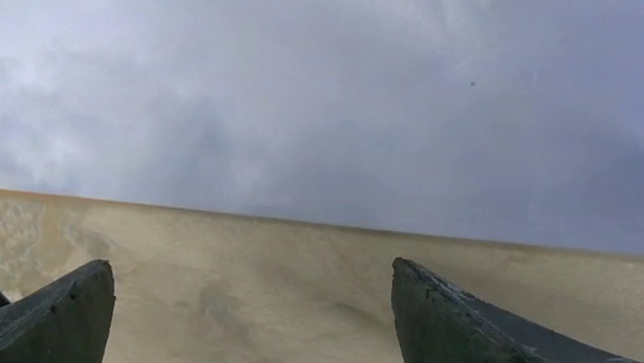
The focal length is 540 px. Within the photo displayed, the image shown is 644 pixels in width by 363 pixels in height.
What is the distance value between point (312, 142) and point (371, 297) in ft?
0.161

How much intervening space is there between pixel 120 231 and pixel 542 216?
0.453ft

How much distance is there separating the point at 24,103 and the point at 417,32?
0.147 metres

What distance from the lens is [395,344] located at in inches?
6.36

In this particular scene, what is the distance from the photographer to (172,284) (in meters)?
0.187

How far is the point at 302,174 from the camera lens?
0.156 metres

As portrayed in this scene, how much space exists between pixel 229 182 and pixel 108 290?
0.048 meters

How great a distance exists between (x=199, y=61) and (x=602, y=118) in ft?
0.351

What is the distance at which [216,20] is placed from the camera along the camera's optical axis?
0.157 meters

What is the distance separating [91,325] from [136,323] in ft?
0.258

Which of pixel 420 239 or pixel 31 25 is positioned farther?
pixel 31 25

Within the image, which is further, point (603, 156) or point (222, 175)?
point (222, 175)

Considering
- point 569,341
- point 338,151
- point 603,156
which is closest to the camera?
point 569,341

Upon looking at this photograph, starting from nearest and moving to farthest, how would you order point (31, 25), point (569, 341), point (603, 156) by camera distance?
point (569, 341)
point (603, 156)
point (31, 25)

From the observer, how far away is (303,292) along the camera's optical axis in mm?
169

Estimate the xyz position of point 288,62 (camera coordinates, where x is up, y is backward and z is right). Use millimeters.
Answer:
(33, -151, -10)

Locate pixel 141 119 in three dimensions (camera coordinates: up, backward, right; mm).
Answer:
(20, -173, -60)

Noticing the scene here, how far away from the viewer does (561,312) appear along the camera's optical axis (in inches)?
5.66

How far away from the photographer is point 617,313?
139 millimetres

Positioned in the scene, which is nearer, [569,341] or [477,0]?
[569,341]

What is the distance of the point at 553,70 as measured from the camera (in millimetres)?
129

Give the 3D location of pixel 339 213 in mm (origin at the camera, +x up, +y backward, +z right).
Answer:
(-9, -155, 4)

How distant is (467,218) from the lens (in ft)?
0.465
